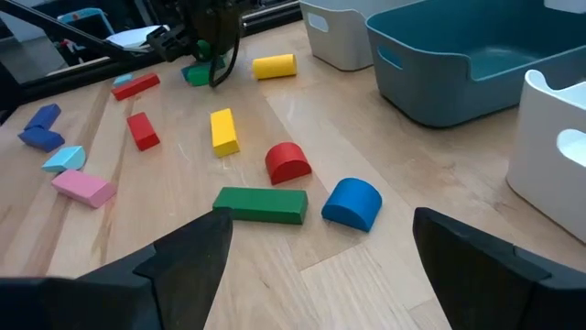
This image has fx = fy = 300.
1. gripper aperture needed for the blue half-round block located at (352, 203)?
approx. 1.4 inches
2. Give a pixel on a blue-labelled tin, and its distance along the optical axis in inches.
not in the image
